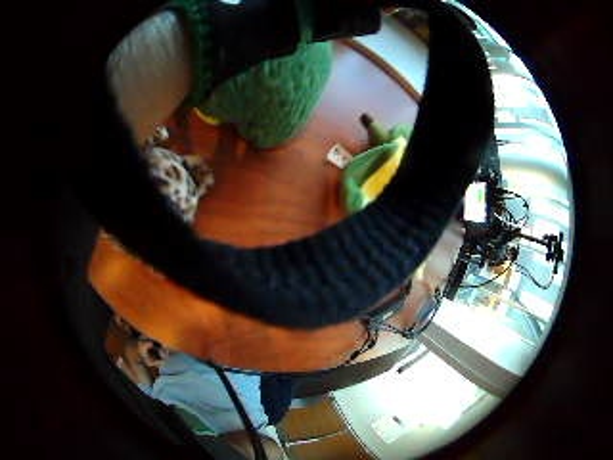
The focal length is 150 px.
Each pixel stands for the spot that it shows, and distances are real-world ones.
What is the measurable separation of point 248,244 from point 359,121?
0.220m

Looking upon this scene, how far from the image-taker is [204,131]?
11.8 cm

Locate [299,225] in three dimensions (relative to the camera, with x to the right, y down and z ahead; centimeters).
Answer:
(-1.4, 0.5, 17.8)

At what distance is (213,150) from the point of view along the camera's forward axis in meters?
0.127

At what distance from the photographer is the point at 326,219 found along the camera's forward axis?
189 millimetres

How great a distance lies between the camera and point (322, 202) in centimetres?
18.3

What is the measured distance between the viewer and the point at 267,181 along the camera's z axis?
0.154m

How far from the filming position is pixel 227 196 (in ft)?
0.461

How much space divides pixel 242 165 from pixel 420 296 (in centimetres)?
50.4

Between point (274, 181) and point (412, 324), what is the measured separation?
530 mm

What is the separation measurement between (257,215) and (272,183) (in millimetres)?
40

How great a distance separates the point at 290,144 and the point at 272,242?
0.115m

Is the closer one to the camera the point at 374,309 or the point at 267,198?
the point at 267,198

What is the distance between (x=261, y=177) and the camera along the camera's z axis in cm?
15.1

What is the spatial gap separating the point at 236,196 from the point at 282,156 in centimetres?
6.7

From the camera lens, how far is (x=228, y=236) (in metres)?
0.148

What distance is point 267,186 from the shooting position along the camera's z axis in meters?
0.155

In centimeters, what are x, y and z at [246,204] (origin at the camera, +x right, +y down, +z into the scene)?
(-7.0, -1.8, 15.0)

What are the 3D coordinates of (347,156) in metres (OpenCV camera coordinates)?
(0.048, -0.085, 0.183)
